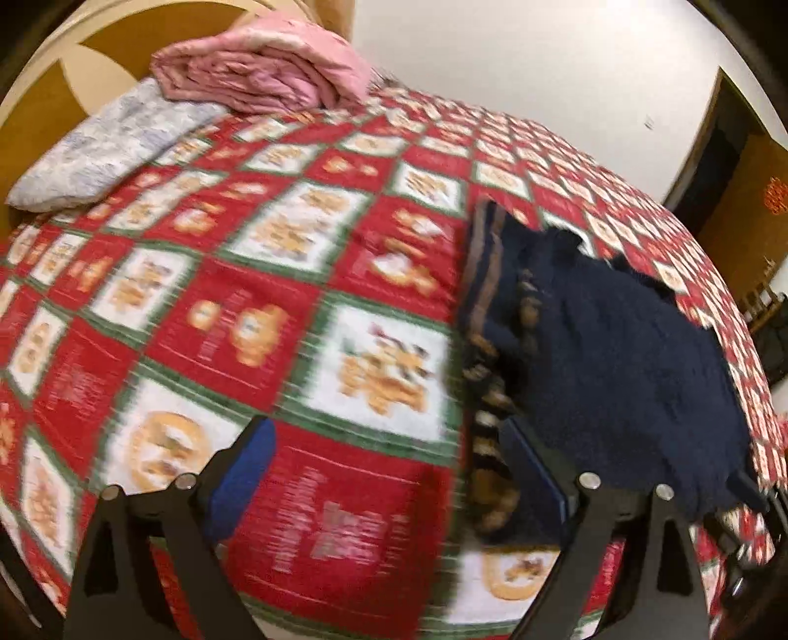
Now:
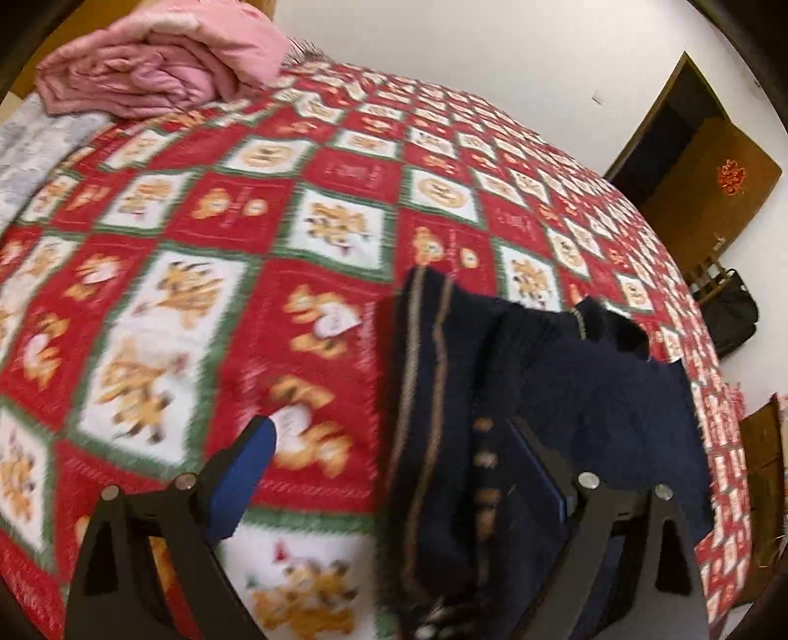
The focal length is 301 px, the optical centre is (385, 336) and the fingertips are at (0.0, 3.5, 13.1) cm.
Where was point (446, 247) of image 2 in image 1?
[502, 204]
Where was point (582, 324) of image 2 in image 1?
[610, 265]
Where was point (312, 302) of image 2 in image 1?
[411, 217]
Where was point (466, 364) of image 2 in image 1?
[514, 251]
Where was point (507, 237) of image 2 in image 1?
[549, 209]
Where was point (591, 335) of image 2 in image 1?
[617, 269]
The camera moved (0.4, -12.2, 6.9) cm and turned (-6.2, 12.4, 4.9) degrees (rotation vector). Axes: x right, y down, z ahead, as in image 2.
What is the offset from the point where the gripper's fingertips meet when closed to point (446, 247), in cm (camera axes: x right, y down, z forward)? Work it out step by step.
In image 1: (502, 204)
Lens distortion: too large to triangulate
Depth ≈ 25.6 cm
Right of the camera ≈ 5.4 cm
Down from the camera ≈ -7.9 cm
From the fingertips = (right, down, depth) − fingertips = (5.4, -7.9, 25.6) − (0.0, 3.5, 13.1) = (5.4, -11.4, 12.5) cm
Between the fingers? no
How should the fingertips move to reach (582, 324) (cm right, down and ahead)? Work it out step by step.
In image 1: (610, 265)
Lens distortion: too large to triangulate
Depth ≈ 24.6 cm
Right of the camera ≈ 19.0 cm
Down from the camera ≈ -1.1 cm
From the fingertips = (right, down, depth) − fingertips = (19.0, -1.1, 24.6) − (0.0, 3.5, 13.1) = (19.0, -4.6, 11.5) cm
Between the fingers? no
